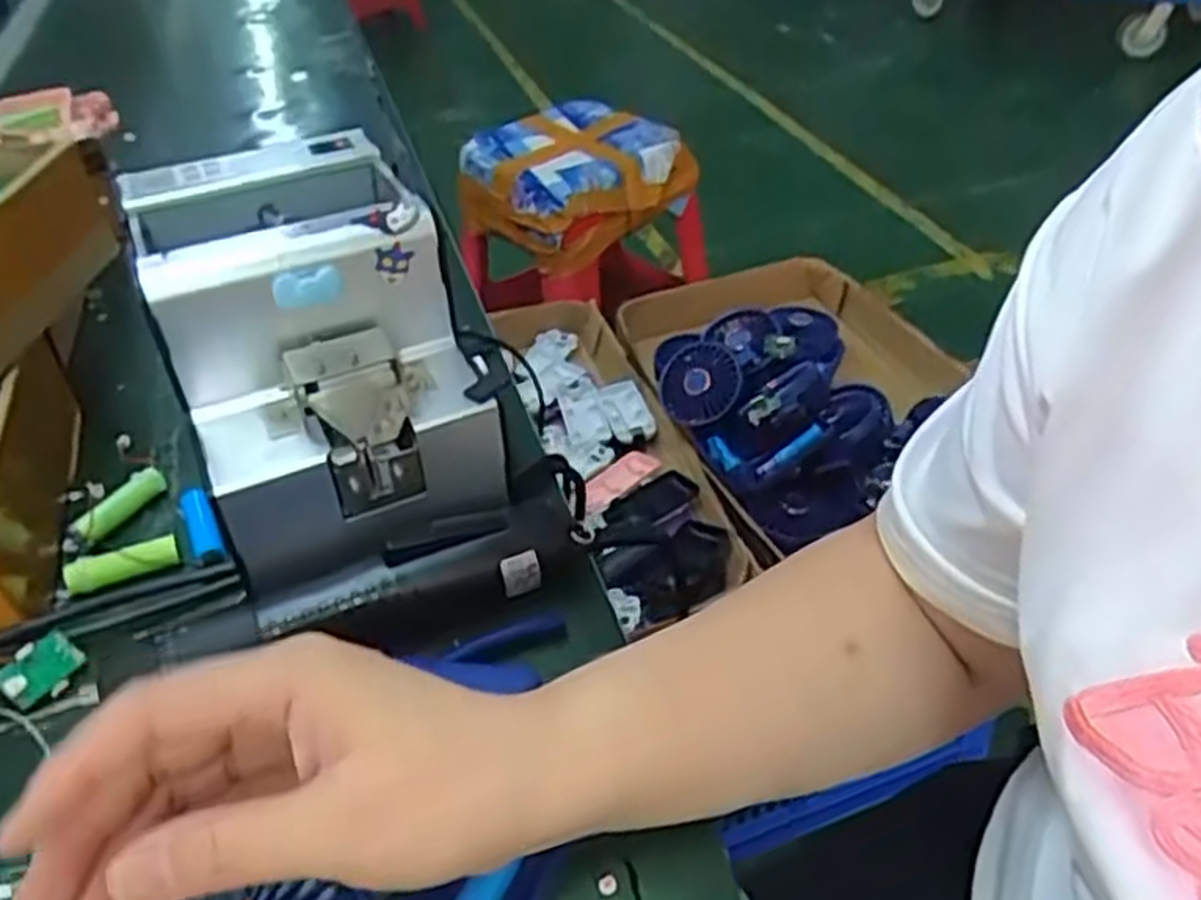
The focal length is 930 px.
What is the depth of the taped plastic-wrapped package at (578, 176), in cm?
146.8
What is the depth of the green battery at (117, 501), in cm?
47.5
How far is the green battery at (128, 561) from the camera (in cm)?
43.8
